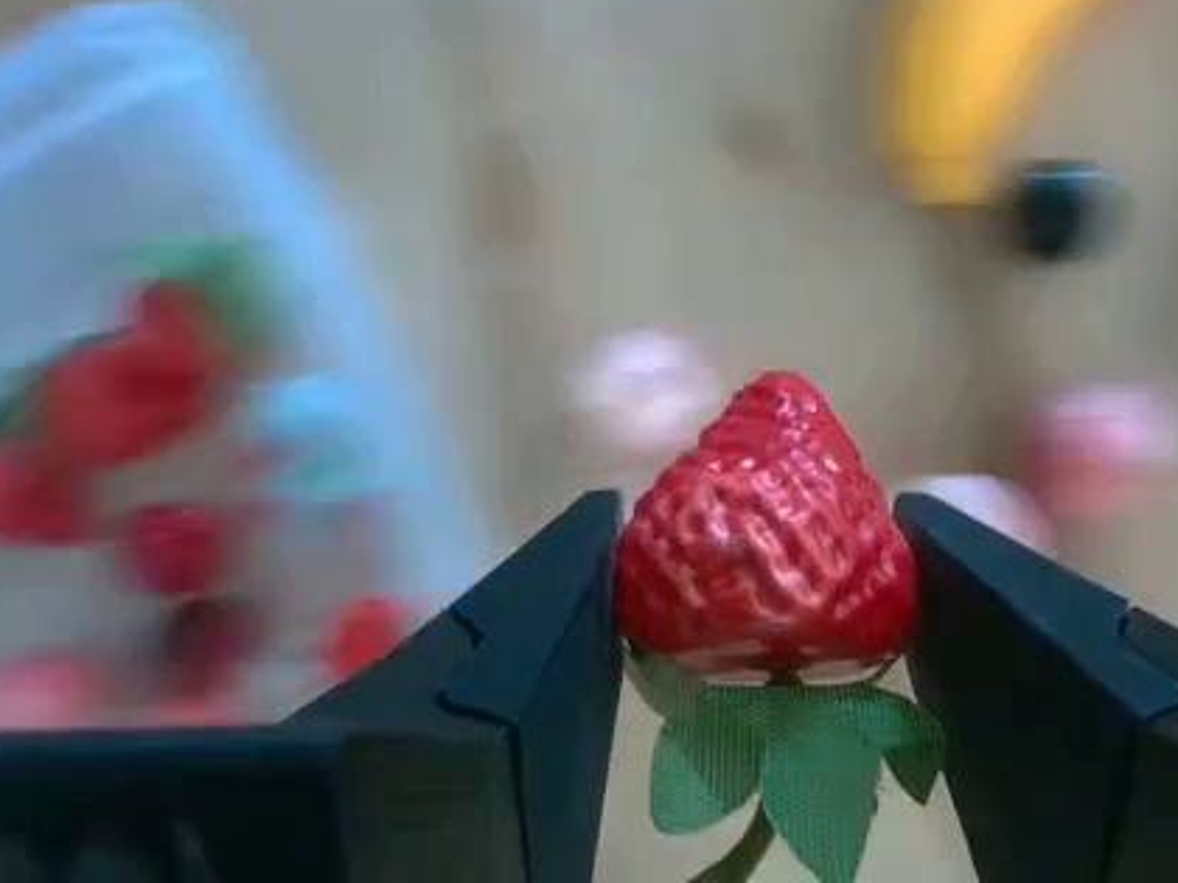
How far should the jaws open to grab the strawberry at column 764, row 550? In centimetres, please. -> approx. 2.7 centimetres
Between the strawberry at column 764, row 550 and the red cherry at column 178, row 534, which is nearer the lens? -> the strawberry
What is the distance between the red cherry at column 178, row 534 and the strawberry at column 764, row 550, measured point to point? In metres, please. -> approx. 0.193 metres
